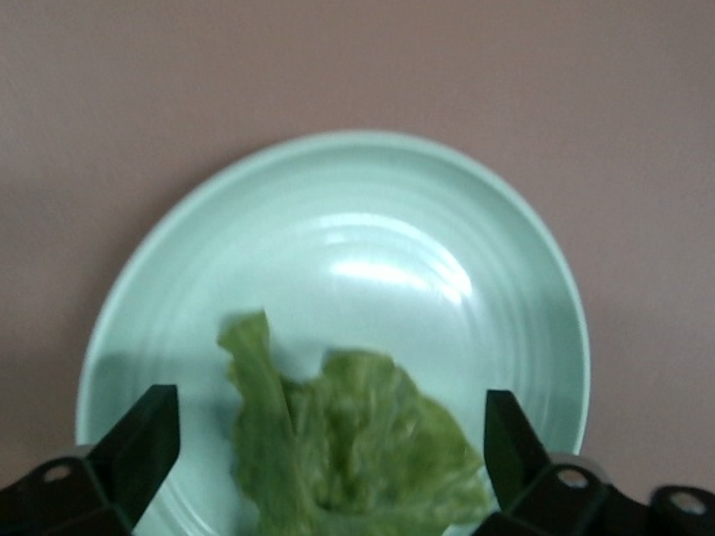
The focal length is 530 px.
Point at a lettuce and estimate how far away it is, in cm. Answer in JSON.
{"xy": [350, 455], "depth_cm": 18.9}
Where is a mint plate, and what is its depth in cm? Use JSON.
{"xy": [362, 237], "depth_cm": 20.7}
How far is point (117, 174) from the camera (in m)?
0.184
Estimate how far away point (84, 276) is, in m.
0.181
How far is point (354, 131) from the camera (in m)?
0.211
